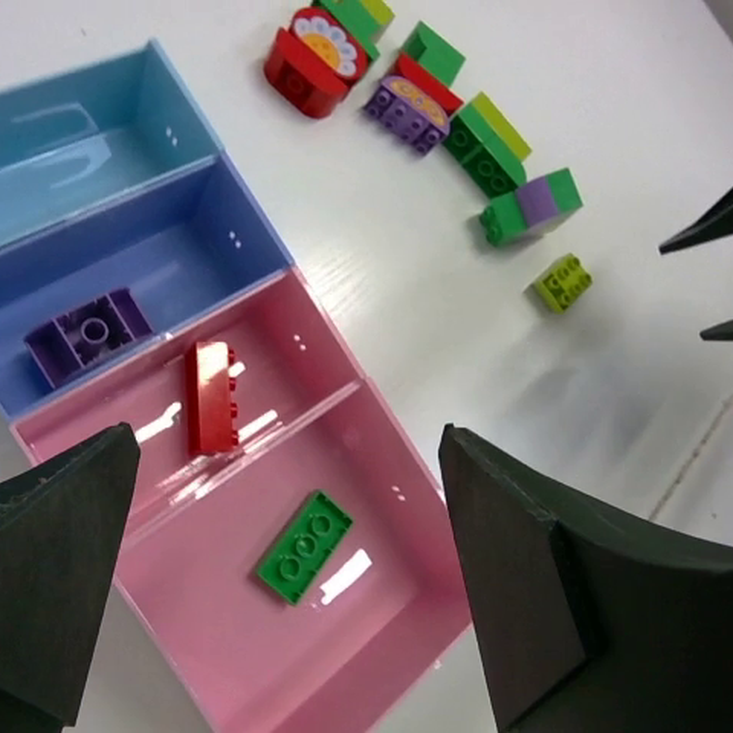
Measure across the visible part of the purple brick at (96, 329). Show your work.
True size ~ 6.0 cm
Edges: (37, 363), (136, 307)
Size in pixels = sqrt((136 - 37)**2 + (363 - 307)**2) = 114 px
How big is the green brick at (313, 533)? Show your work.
True size ~ 6.3 cm
Edges: (273, 589), (335, 504)
Size in pixels = sqrt((335 - 273)**2 + (589 - 504)**2) = 105 px
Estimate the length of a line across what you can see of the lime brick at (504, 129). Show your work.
True size ~ 6.3 cm
Edges: (476, 96), (528, 156)
Size in pixels = sqrt((528 - 476)**2 + (156 - 96)**2) = 79 px
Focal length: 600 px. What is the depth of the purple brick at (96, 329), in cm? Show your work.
Depth = focal length * true size / size in pixels = 600 * 6.0 / 114 = 31.6 cm
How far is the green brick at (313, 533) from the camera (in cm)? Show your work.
Depth = focal length * true size / size in pixels = 600 * 6.3 / 105 = 36.0 cm
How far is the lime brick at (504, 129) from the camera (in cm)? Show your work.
Depth = focal length * true size / size in pixels = 600 * 6.3 / 79 = 47.8 cm
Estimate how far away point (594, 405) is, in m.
0.49
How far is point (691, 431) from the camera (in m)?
0.53
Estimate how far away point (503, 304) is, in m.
0.48
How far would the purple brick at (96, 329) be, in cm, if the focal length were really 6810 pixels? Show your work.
Depth = focal length * true size / size in pixels = 6810 * 6.0 / 114 = 358.4 cm
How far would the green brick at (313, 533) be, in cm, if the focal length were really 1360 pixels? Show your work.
Depth = focal length * true size / size in pixels = 1360 * 6.3 / 105 = 81.6 cm
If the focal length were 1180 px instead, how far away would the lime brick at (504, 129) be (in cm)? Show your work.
Depth = focal length * true size / size in pixels = 1180 * 6.3 / 79 = 94.1 cm
